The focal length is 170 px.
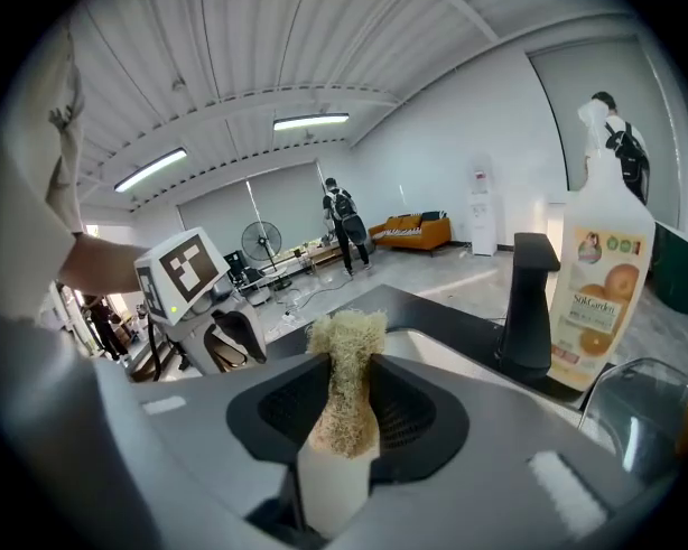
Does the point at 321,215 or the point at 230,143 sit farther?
the point at 321,215

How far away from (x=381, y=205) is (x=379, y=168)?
83.0 cm

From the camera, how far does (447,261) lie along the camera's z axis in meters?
2.166

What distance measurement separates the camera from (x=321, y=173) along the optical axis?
3.571 metres

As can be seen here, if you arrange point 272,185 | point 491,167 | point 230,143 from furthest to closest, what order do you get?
point 272,185, point 230,143, point 491,167

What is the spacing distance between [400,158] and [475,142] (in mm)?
1414

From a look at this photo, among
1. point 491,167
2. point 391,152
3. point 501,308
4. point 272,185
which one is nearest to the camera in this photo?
point 501,308

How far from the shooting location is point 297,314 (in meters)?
2.193

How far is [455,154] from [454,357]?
2.785 meters

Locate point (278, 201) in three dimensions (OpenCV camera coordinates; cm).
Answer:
(-151.0, -168.3, 354.7)

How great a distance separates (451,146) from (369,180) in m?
2.090

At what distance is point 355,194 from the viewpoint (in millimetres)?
3951

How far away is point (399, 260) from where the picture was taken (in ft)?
9.102

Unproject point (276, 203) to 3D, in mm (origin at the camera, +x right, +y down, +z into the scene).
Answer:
(-1558, -1629, 3544)

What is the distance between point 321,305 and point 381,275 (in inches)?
39.38

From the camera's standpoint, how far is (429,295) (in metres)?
1.635

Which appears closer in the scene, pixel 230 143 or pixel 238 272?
pixel 230 143

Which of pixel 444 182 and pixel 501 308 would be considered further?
pixel 444 182

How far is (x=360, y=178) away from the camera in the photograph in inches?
151.53

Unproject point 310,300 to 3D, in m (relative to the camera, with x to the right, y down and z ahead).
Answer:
(-0.489, 0.381, 2.455)

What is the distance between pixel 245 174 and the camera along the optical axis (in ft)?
9.855

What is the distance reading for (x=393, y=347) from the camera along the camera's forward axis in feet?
1.089

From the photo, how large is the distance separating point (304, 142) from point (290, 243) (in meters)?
2.319
